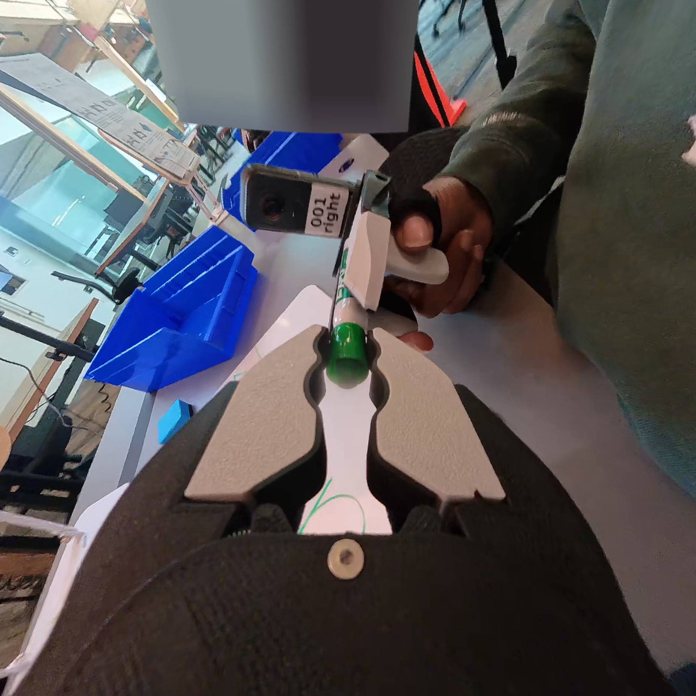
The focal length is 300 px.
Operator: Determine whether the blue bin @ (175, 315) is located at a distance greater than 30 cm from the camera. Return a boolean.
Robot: true
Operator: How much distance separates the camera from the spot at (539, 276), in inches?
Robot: Maybe 8.9 in.
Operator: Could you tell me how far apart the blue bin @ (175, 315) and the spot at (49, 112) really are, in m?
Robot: Somewhere around 6.927 m.
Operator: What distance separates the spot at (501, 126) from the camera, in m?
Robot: I'd say 0.219 m.
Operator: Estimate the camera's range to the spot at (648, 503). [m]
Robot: That's 0.139 m.
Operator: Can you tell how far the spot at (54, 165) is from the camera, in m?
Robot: Estimated at 4.792 m.
